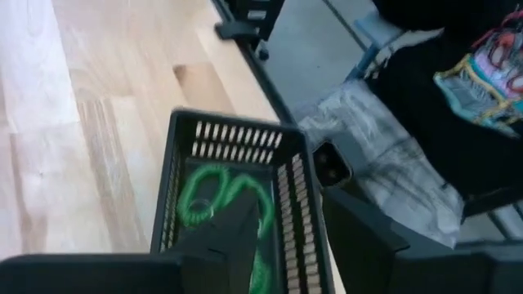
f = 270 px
- Determine whether the green keychains near (x=204, y=184) is within 7.9 centimetres of the end-effector fingertips. (yes/no)
- no
- Which way is the black basket near (x=233, y=130), left or right of the gripper jaws?
- left
- Along the approach axis only, how far from the fingertips to the black basket near (x=233, y=130)? A rough figure will do. Write numbers in words.
- eleven centimetres
